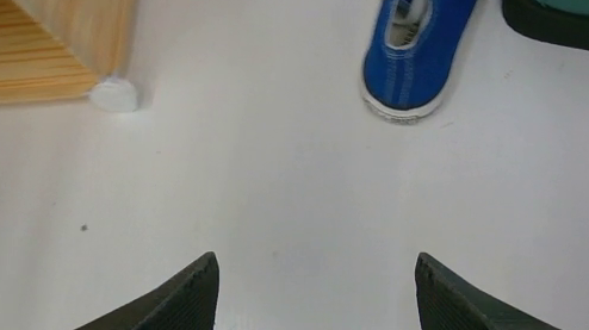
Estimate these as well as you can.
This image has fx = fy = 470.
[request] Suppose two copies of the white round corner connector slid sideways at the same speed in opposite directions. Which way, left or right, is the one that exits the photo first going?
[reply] left
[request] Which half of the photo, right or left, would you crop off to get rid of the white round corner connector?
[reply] left
